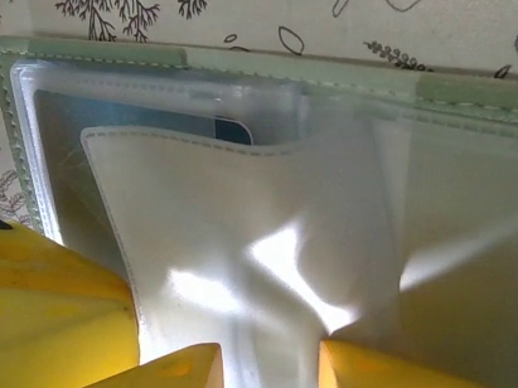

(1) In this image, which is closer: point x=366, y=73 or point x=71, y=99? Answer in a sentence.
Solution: Point x=366, y=73 is nearer the lens.
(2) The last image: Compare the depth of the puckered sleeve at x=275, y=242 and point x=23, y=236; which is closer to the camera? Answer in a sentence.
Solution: That's the puckered sleeve at x=275, y=242.
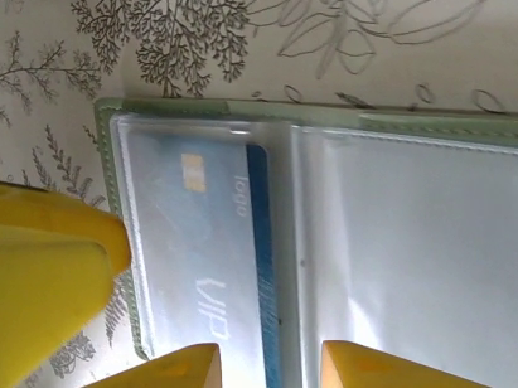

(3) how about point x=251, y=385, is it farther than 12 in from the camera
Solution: No.
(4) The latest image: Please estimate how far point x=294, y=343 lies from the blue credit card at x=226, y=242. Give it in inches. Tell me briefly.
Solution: Estimated: 1.3 in.
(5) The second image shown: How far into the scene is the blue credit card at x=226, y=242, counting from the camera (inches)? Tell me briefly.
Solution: Depth: 5.6 in.
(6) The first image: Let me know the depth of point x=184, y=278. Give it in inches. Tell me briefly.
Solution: Depth: 4.0 in.
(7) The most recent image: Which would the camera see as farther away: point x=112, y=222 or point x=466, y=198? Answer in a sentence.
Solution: Point x=112, y=222 is deeper.
